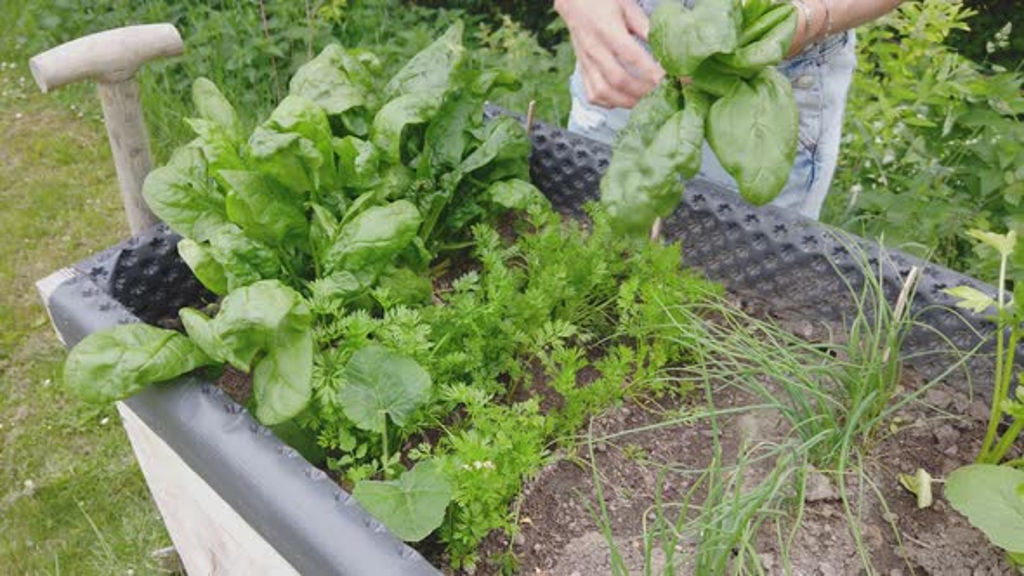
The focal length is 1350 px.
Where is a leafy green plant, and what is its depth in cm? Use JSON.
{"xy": [814, 372], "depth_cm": 123.5}
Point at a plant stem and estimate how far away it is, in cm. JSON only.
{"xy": [1000, 373], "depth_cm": 119.5}
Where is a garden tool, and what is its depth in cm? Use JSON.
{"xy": [115, 96], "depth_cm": 128.2}
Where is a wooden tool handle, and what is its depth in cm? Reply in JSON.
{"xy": [105, 56], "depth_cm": 123.6}
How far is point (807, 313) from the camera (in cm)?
135.6
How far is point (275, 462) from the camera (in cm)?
109.0
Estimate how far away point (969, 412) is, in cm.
127.8
